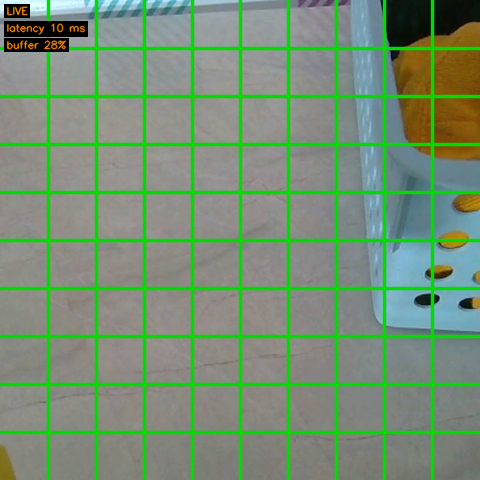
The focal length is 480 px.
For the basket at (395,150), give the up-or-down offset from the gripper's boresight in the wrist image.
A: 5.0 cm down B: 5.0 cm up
B
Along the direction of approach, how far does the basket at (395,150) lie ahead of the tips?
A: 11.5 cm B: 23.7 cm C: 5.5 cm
C
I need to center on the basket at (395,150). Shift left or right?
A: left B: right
B
